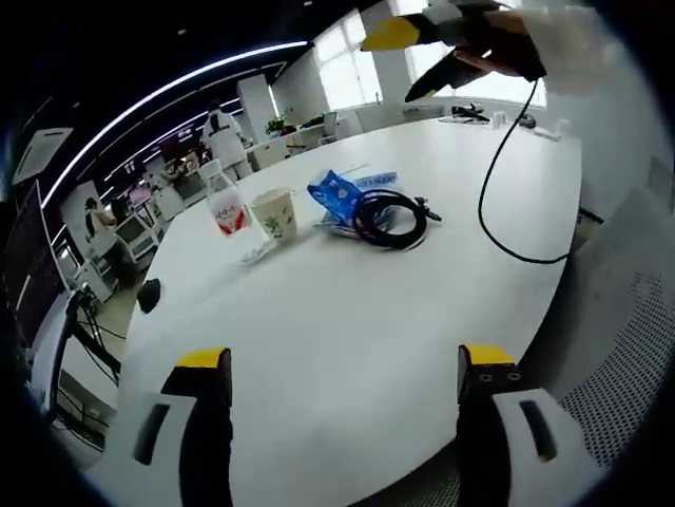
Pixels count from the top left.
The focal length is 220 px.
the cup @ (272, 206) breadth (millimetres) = 59
